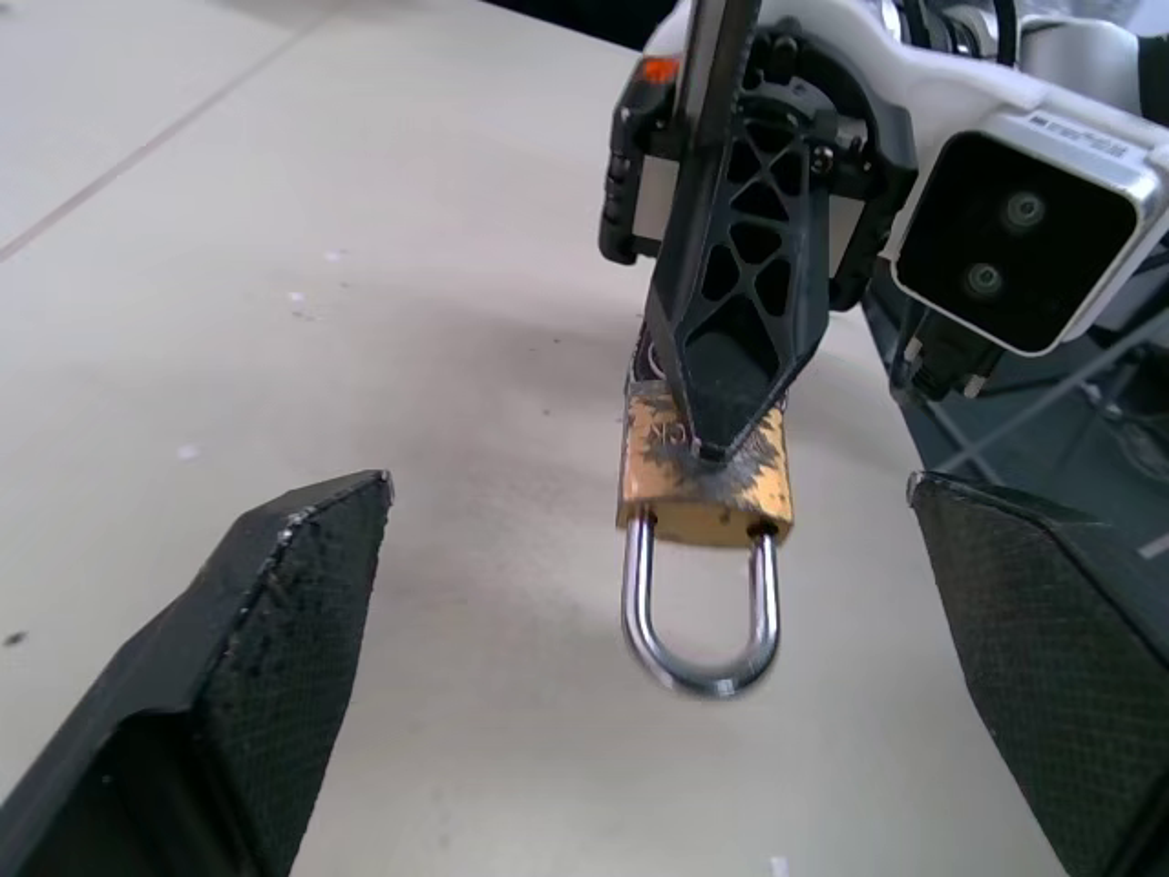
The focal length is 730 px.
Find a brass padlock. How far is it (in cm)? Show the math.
Location: (680, 497)
Edges: (627, 530), (780, 541)
Span in pixels = √((780 - 627)² + (541 - 530)²) = 153 px
Real span ≈ 2.3 cm
Depth = focal length × real span / span in pixels = 730 × 2.3 / 153 = 11.0 cm
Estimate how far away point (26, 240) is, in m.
0.261
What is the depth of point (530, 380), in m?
0.279
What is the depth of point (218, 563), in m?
0.069
